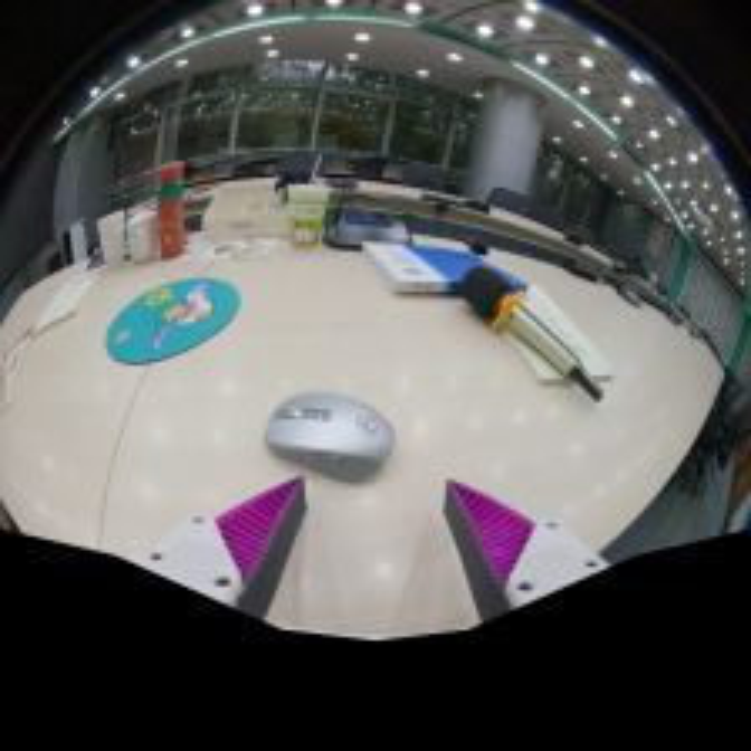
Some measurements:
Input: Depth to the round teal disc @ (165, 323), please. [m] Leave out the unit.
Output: 0.314
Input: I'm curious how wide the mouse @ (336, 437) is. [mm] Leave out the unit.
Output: 59
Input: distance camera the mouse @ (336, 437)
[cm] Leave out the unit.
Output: 20.2
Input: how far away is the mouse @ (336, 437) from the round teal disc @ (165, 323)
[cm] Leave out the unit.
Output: 29.9
